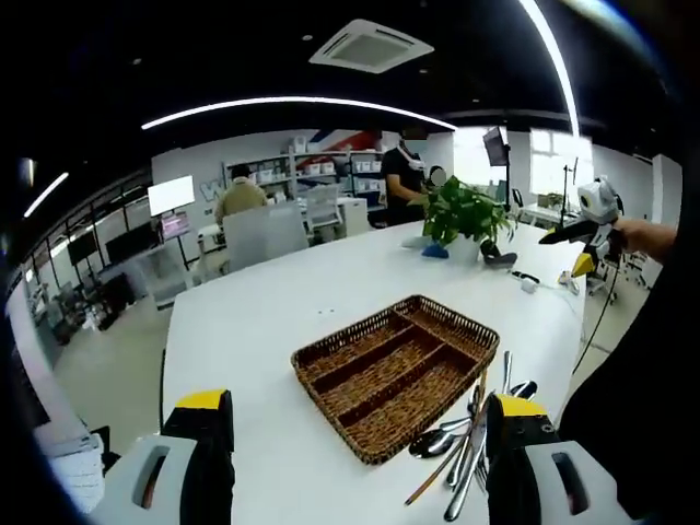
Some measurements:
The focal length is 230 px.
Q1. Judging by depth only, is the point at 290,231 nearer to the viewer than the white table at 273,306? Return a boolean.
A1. false

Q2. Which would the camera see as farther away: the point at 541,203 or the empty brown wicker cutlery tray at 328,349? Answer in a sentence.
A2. When the point at 541,203 and the empty brown wicker cutlery tray at 328,349 are compared by camera distance, the farther is the point at 541,203.

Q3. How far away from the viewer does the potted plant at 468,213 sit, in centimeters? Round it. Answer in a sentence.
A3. The distance from the camera to the potted plant at 468,213 is 71 cm.

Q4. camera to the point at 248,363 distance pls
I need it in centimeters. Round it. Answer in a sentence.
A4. The point at 248,363 appears at a camera distance of 45 cm.

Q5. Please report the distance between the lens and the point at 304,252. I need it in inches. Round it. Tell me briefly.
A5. The point at 304,252 sits 44 in from the camera.

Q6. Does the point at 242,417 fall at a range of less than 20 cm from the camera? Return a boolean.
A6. false

